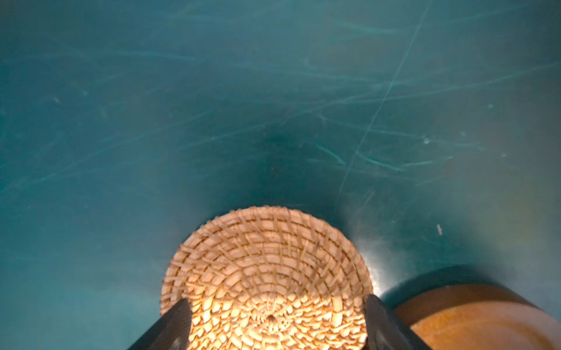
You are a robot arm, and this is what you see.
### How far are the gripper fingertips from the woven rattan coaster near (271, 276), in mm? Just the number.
14

